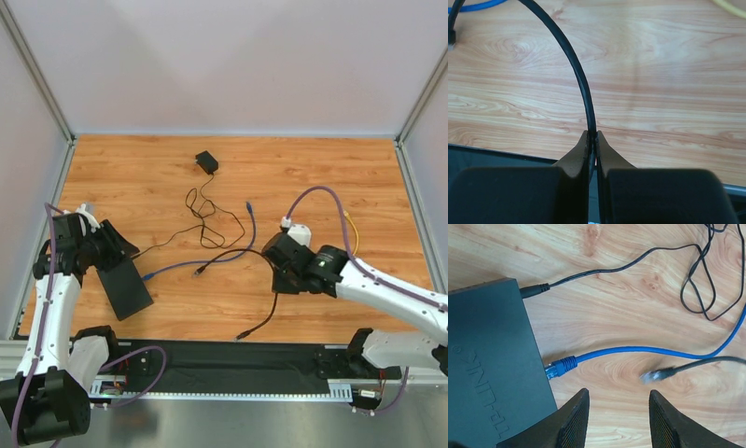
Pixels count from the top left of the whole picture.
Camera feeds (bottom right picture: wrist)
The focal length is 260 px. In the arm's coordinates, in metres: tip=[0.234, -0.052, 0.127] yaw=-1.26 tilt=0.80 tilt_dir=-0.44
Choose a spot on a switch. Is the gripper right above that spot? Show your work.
Switch: pixel (465, 371)
Where the gripper would land: (544, 347)
Gap right in the image ≈ -0.067 m
Gap up in the image ≈ 0.000 m
Image right, in the arm's axes = (cos(yaw), sin(yaw)) = (cos(-1.26), sin(-1.26)) = (0.306, -0.952)
Image up, in the arm's axes = (-sin(yaw), cos(yaw)) = (0.952, 0.306)
Move = gap right × image right + gap up × image up = -0.067 × (0.306, -0.952) + 0.000 × (0.952, 0.306) = (-0.021, 0.064) m
New position = tip + move = (0.234, -0.052) + (-0.021, 0.064) = (0.213, 0.012) m
Distance to move = √((-0.021)² + 0.064²) = 0.067 m
Lined up (within 0.02 m)? 0.067 ≥ 0.02, so no
